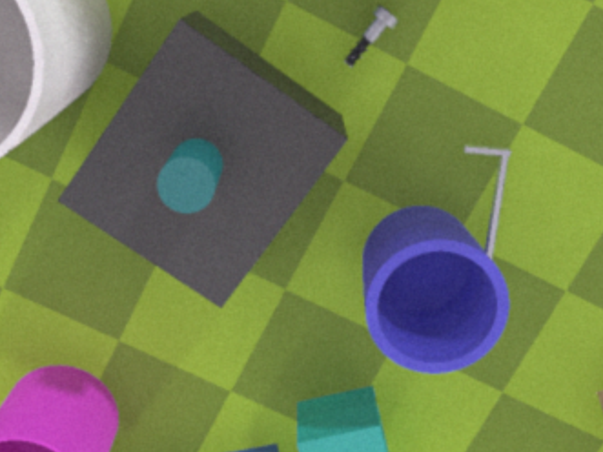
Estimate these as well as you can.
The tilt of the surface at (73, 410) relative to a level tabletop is 89°.
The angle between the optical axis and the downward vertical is 17°.
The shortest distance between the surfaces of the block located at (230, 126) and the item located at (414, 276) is 3.8 cm.
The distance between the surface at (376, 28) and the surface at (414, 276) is 10.5 cm.
